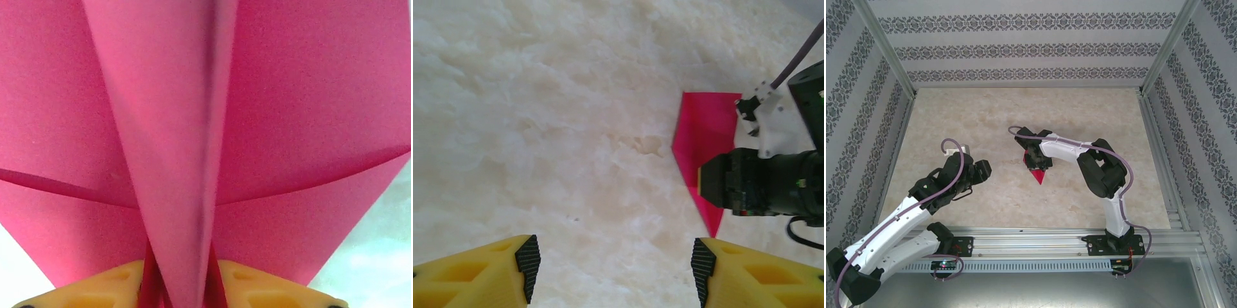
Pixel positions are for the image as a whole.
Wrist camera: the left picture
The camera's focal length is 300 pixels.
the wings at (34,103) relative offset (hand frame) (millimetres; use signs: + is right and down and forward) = [-35, -54, +1]
